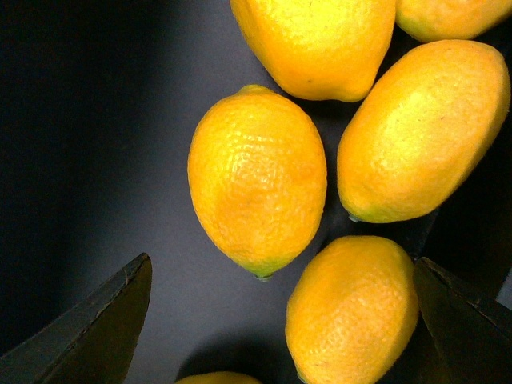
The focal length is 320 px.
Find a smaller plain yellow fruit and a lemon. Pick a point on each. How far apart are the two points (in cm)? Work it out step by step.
Smaller plain yellow fruit: pixel (353, 312), depth ≈ 13.0 cm
Lemon: pixel (258, 167), depth ≈ 12.3 cm
Offset across the image ≈ 7.0 cm
Depth offset = 13.0 - 12.3 = 0.7 cm
Total distance = √(offset across the image² + depth offset²) = √(7.0² + 0.7²) = 7.0 cm
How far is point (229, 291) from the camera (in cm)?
19.5
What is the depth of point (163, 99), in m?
0.191
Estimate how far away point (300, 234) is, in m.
0.133
